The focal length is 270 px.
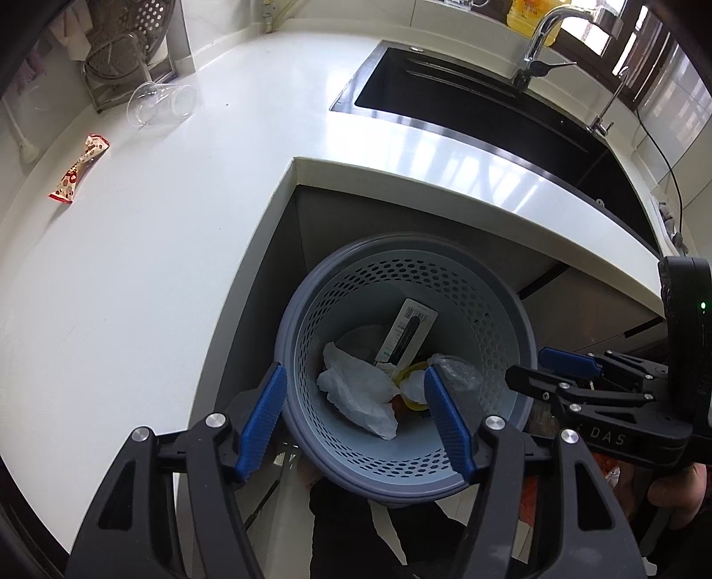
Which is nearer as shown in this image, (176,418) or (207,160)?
(176,418)

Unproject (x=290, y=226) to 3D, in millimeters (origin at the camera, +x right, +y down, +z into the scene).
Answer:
(-80, -88, 319)

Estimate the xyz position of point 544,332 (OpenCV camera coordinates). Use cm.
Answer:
(39.7, 7.3, 47.3)

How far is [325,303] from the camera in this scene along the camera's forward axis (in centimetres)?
29.6

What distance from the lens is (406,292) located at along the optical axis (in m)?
0.375

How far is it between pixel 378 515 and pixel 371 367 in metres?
0.723

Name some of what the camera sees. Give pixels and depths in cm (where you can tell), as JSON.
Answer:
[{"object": "red-and-white wrapper", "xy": [78, 167]}, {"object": "blue perforated bin", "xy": [498, 352], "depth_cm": 29.7}, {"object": "clear plastic cup", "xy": [159, 105]}]

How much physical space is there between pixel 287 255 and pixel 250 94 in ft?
0.773

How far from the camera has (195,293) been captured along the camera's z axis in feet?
0.544

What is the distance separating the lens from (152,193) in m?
0.196

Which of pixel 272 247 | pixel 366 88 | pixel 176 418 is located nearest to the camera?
pixel 176 418

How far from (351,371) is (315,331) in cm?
10.6

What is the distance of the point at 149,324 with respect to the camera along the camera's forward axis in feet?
0.502

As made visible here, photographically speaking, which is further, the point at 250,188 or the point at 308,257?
the point at 308,257

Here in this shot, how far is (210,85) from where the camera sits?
288 millimetres

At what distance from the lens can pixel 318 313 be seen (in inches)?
11.51

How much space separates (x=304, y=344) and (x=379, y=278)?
12.4 centimetres

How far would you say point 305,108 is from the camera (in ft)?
0.846
